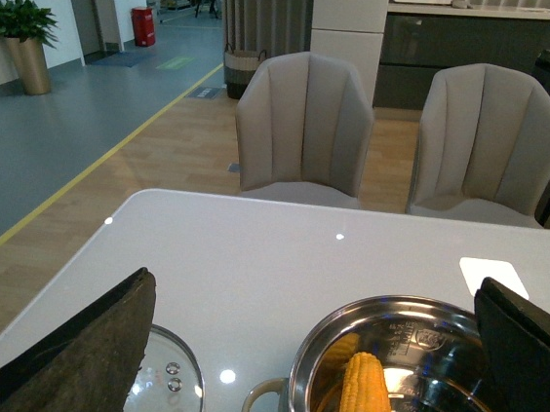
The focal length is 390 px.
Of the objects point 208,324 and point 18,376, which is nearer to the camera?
point 18,376

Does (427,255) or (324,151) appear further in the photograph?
(324,151)

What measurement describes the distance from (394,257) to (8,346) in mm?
593

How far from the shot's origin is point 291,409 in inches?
11.70

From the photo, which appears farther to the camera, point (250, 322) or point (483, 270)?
point (483, 270)

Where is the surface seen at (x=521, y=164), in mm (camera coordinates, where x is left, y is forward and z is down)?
(-845, 1318, -144)

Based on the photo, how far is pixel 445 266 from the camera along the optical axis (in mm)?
669

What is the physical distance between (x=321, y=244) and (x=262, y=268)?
12.5 cm

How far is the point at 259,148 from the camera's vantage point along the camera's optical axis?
4.691 feet

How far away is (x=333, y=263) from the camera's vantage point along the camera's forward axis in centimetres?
67.1

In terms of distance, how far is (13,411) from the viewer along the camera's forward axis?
5.7 centimetres

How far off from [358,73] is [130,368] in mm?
1385

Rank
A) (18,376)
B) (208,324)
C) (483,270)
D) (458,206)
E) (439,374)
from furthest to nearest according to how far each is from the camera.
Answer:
(458,206) → (483,270) → (208,324) → (439,374) → (18,376)

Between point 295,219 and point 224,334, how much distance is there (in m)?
0.310

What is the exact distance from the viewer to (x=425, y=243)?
72.4cm

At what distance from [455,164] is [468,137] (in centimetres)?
9.9

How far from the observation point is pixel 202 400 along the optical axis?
1.450 ft

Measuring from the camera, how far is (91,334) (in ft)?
0.241

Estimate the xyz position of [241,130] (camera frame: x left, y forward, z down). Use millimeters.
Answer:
(118, 1366, -266)

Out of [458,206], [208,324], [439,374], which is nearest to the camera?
[439,374]

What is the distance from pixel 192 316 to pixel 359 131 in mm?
946

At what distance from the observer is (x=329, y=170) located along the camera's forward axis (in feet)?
4.853

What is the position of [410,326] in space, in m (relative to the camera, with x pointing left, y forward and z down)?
(-0.136, 0.391, 0.122)
